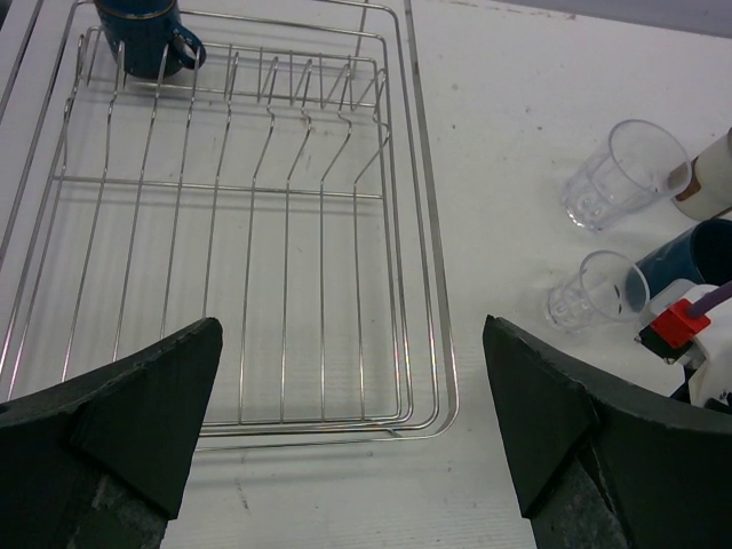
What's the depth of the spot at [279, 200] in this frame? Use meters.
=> It's 0.415 meters away.
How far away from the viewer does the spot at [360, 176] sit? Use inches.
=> 17.3 inches from the camera.
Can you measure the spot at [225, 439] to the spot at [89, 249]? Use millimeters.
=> They're about 192 millimeters apart.
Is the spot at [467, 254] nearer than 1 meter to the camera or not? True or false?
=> true
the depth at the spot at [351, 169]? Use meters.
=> Maybe 0.442 meters.
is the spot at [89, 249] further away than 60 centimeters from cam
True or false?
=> false
